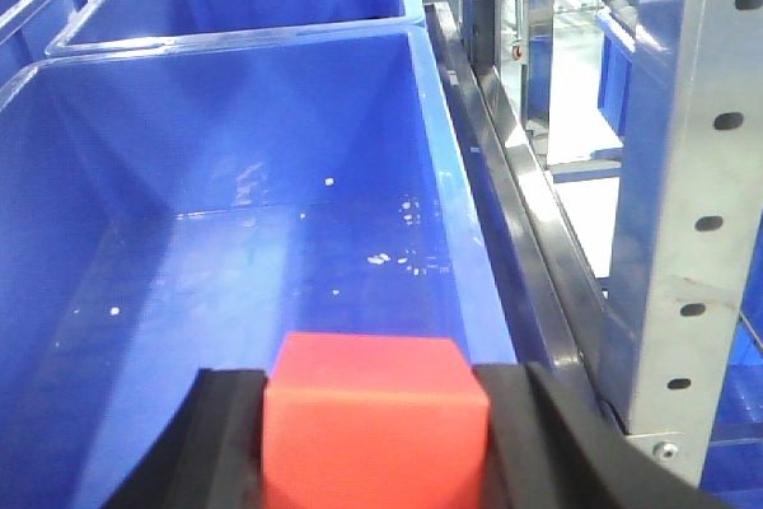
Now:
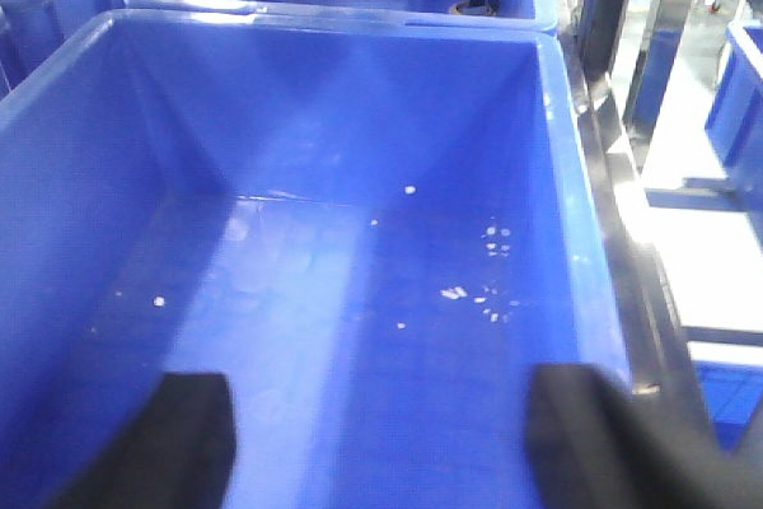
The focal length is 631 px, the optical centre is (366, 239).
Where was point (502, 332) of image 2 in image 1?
[424, 282]
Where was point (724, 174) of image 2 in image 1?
[621, 143]
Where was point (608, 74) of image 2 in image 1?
[496, 68]
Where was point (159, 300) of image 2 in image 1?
[114, 310]
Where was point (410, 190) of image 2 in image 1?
[329, 182]
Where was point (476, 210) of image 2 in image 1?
[390, 190]
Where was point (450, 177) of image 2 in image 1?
[362, 164]
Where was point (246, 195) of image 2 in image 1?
[183, 212]
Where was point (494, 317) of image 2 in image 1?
[415, 272]
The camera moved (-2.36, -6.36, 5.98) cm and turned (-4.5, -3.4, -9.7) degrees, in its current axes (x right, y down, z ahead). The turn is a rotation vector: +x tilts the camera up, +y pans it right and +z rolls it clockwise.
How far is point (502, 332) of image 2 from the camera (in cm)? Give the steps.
In image 1: (424, 282)
Lens distortion: small
Without the rotation = (424, 282) rotated by (4.5, 3.4, 9.7) degrees = (458, 245)
Parallax in y = 245 - 332 = -87 px
Pixels from centre = 245 - 239 = 6 px
Depth = (focal length × move down - pixels from centre × move ahead) / parallax = (631 × (-6.36) - 6 × 5.98) / (-87) = (-4013.16 - 35.88) / (-87) = -4049.04 / (-87) = 46.5 cm
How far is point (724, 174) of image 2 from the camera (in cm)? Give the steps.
In image 1: (621, 143)
Lens distortion: small
Without the rotation = (621, 143) rotated by (4.5, 3.4, 9.7) degrees = (687, 138)
Parallax in x = 687 - 724 = -37 px
Pixels from centre = 687 - 366 = 321 px
Depth = (focal length × move right - pixels from centre × move ahead) / parallax = (631 × (-2.36) - 321 × 5.98) / (-37) = (-1489.16 - 1919.58) / (-37) = -3408.74 / (-37) = 92.1 cm
